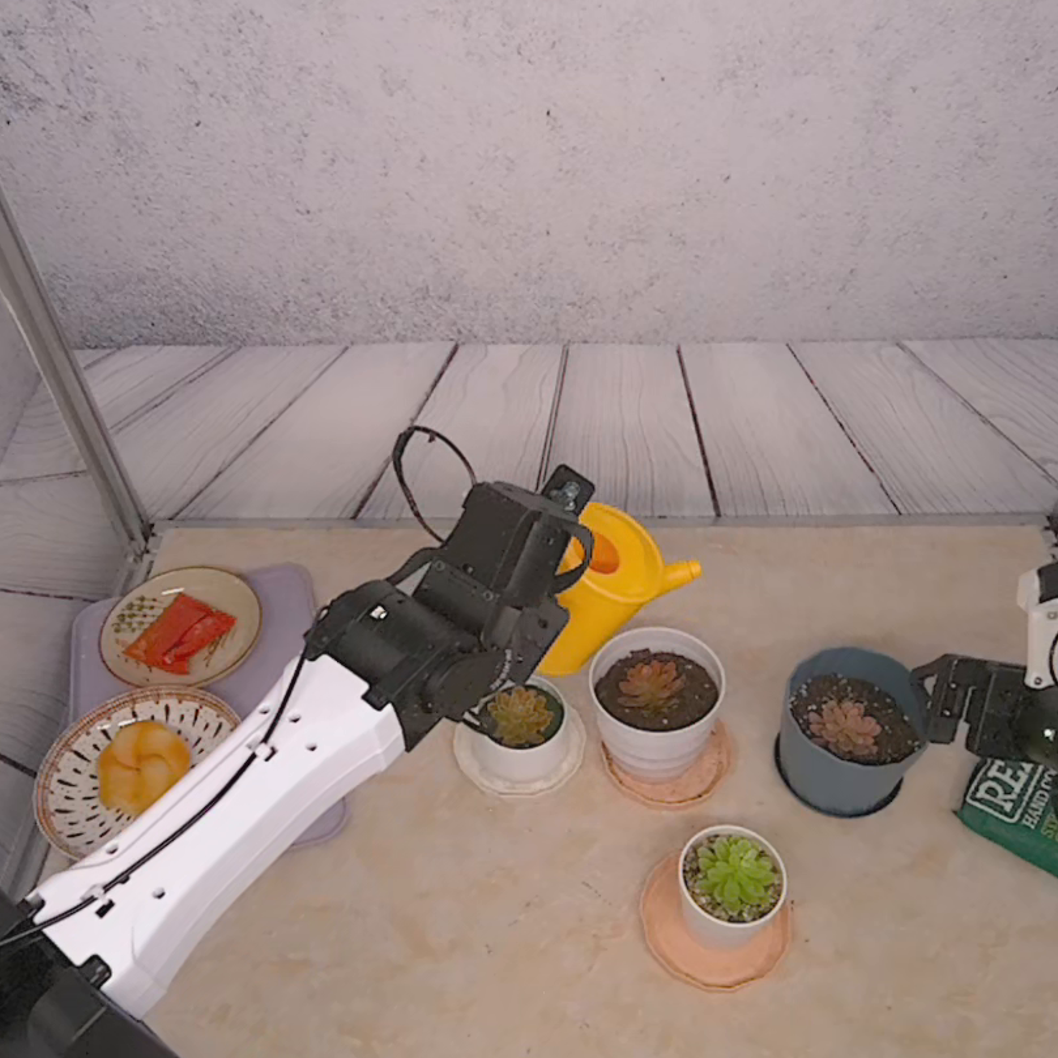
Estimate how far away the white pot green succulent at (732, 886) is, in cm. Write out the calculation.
Real span ~ 9.3 cm
Edge pixels: (677, 886), (786, 886)
Apparent span = 786 - 677 = 109 px
Focal length ~ 990 px
Distance from the camera = focal length * real span / apparent span = 990 * 9.3 / 109 = 84.5 cm
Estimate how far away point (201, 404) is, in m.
1.136
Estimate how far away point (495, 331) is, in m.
1.067
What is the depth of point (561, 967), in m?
0.883
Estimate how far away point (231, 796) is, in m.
0.462
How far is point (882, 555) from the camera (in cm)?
121.1
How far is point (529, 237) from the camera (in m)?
0.987
